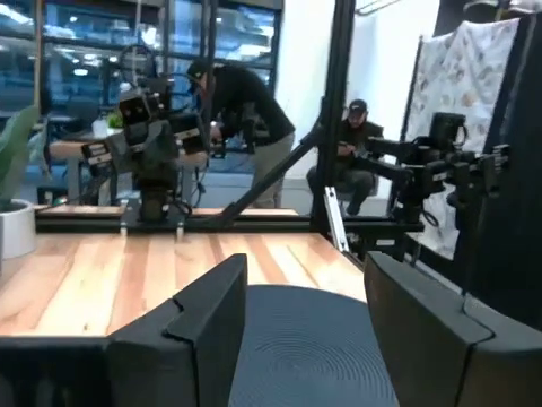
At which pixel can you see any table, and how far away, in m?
<183, 262>, 0.617m
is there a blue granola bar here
No
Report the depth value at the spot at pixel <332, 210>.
0.785m
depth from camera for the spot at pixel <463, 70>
2.452m
